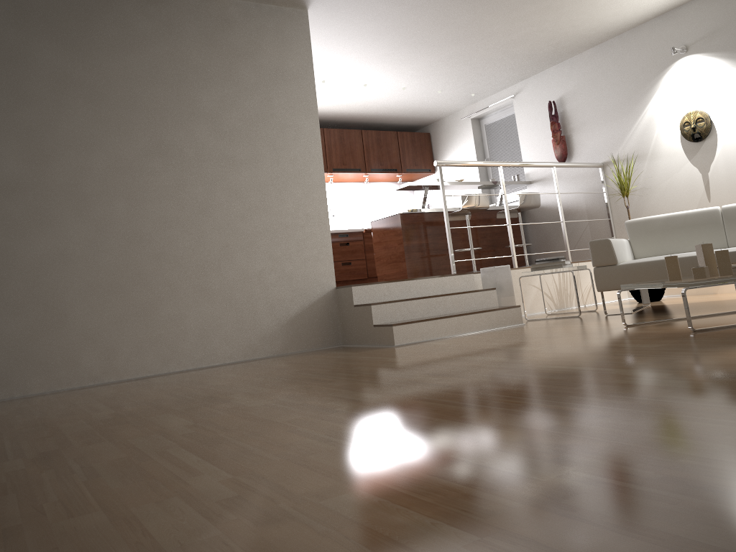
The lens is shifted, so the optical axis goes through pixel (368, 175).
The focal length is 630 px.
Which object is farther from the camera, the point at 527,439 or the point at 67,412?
the point at 67,412

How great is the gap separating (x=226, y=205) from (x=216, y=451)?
9.98 feet

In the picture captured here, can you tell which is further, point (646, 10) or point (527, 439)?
point (646, 10)

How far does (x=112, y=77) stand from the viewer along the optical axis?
4.42 meters

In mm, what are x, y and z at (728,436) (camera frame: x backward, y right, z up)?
(-1308, 749, -543)

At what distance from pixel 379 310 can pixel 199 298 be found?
1.28m

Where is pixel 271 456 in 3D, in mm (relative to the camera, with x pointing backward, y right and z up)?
(-1587, -244, -710)

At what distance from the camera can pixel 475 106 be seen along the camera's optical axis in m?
8.80

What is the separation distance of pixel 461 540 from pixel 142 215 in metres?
3.79

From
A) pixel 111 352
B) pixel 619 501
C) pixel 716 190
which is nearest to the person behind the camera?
pixel 619 501

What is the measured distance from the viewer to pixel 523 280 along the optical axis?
600 cm

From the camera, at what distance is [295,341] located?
185 inches

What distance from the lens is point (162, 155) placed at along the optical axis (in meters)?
4.48

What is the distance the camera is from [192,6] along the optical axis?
485 centimetres

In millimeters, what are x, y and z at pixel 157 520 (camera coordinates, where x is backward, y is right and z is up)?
(-1191, -399, -654)

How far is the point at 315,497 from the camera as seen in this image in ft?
4.00

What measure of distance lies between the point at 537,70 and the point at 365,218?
11.1 feet

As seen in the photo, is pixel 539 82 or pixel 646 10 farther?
pixel 539 82

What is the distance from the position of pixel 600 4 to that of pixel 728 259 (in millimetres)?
3327

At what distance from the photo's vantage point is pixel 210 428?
6.81ft

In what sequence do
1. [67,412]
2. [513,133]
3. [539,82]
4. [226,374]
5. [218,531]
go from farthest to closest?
[513,133], [539,82], [226,374], [67,412], [218,531]

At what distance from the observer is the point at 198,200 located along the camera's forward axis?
4545mm

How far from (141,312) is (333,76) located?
12.2ft
